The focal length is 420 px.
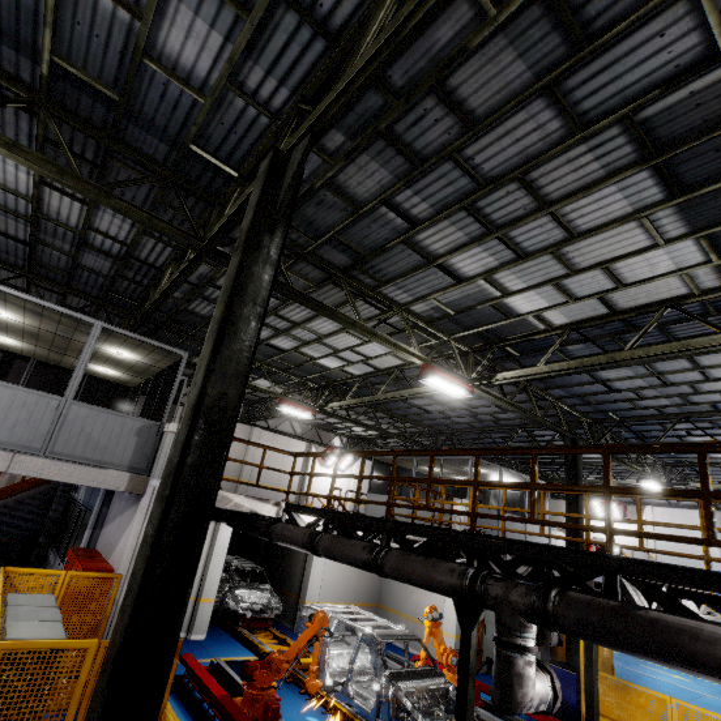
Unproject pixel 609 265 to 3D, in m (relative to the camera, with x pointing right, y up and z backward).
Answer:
(4.58, 1.74, -7.83)

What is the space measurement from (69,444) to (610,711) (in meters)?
14.2

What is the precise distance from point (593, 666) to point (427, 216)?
904cm

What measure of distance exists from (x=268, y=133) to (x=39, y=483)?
15881mm

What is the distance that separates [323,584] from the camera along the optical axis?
607 inches

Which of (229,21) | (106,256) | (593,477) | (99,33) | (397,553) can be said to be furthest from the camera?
(593,477)

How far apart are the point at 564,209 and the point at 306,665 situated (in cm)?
1265

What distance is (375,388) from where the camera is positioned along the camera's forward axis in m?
17.1

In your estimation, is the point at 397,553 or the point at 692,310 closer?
the point at 397,553

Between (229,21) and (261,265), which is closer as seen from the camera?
(261,265)

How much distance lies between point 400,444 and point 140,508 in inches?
779

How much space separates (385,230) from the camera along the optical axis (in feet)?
25.9

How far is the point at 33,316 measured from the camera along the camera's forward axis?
30.7 feet

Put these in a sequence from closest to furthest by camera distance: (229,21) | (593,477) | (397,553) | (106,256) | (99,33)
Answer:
(229,21)
(99,33)
(397,553)
(106,256)
(593,477)

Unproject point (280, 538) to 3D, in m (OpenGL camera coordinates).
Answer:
(-1.90, -4.21, -9.77)

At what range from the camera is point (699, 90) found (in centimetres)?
483

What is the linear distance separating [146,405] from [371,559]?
27.8 ft

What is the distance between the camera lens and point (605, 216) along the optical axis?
22.1 feet

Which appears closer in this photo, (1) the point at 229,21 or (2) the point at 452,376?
(1) the point at 229,21

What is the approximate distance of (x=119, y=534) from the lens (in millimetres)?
9659

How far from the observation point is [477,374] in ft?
37.9

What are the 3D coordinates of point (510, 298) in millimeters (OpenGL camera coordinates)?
(3307, 1370, -9351)

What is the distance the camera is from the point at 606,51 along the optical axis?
4.60 metres
